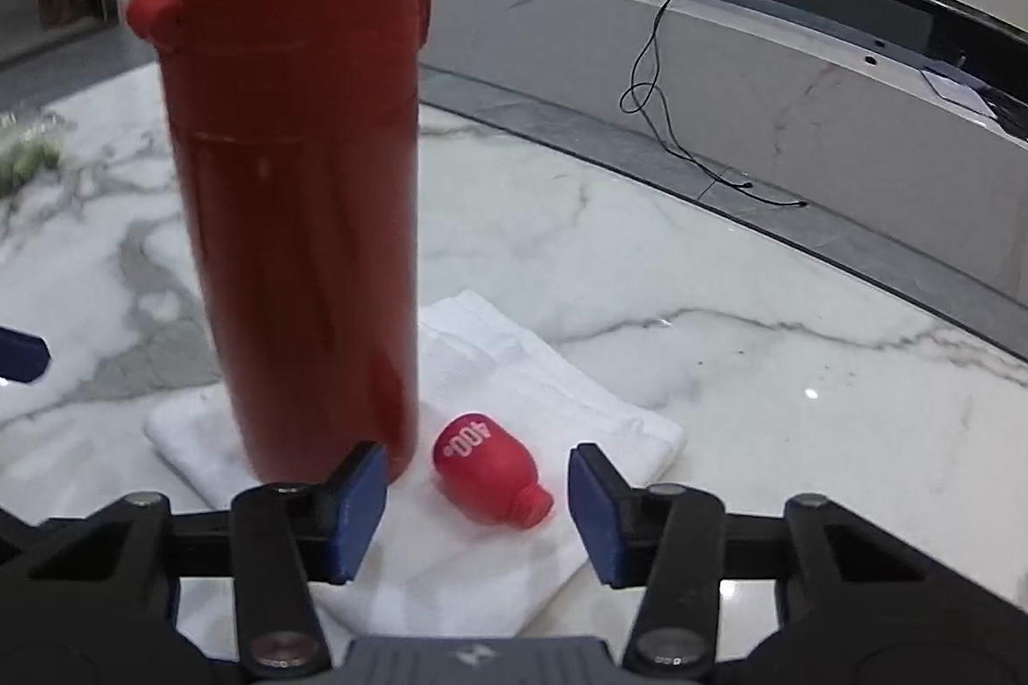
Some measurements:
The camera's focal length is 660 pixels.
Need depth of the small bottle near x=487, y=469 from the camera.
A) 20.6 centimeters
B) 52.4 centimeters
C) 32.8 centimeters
A

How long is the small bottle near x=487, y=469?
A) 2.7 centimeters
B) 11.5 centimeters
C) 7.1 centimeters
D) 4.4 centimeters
D

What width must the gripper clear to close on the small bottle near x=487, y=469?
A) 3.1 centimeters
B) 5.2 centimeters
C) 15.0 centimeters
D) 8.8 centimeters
A

